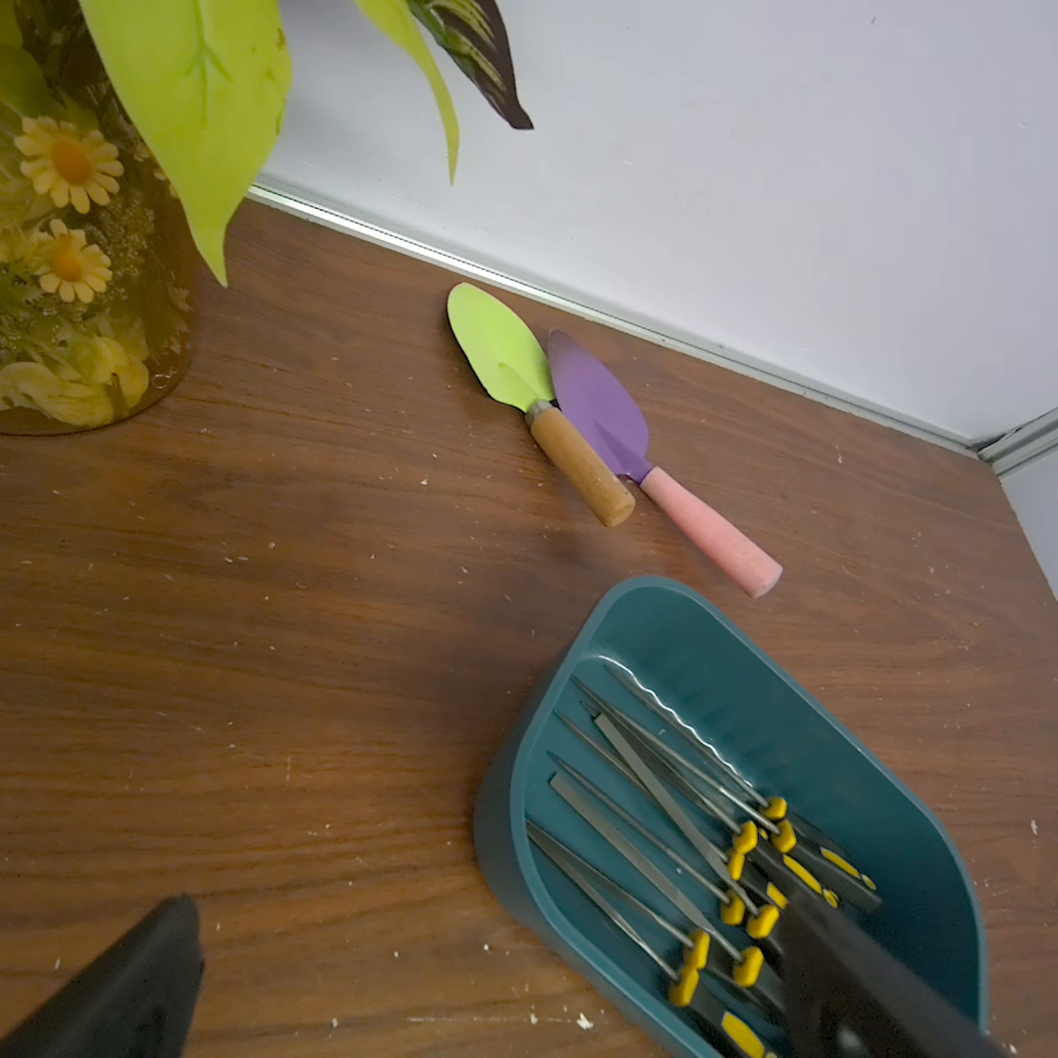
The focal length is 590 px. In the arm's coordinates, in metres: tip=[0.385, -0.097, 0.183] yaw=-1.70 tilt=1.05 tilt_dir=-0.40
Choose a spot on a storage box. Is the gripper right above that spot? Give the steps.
Storage box: pixel (778, 723)
Going straight down, the gripper lands at: (294, 928)
Offset right in the picture ≈ 0.228 m
Offset up in the picture ≈ 0.088 m
Picture right, in the arm's axes = (cos(yaw), sin(yaw)) = (cos(-1.70), sin(-1.70)) = (-0.129, -0.992)
Picture up, in the arm's axes = (-sin(yaw), cos(yaw)) = (0.992, -0.129)
Move = offset right * picture right + offset up * picture up = 0.228 * (-0.129, -0.992) + 0.088 * (0.992, -0.129) = (0.058, -0.238) m
New position = tip + move = (0.385, -0.097) + (0.058, -0.238) = (0.443, -0.335) m
Length of the move = sqrt(0.058^2 + (-0.238)^2) = 0.245 m
Lined up (within 0.02 m)? 0.245 >= 0.02, so no
